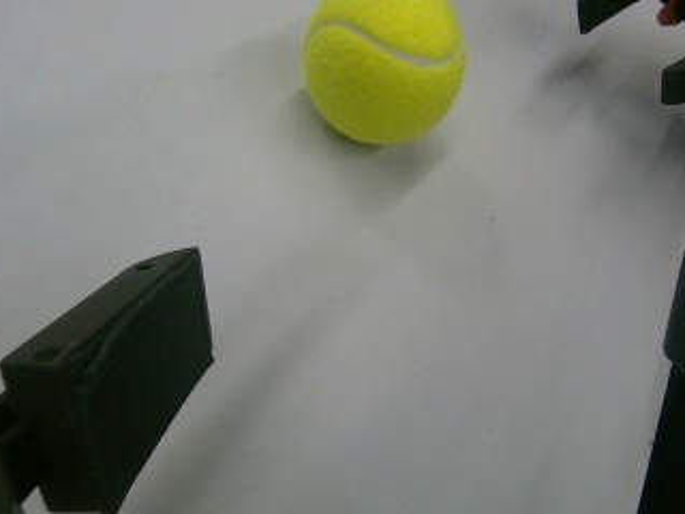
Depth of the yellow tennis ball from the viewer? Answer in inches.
Approximately 6.5 in.
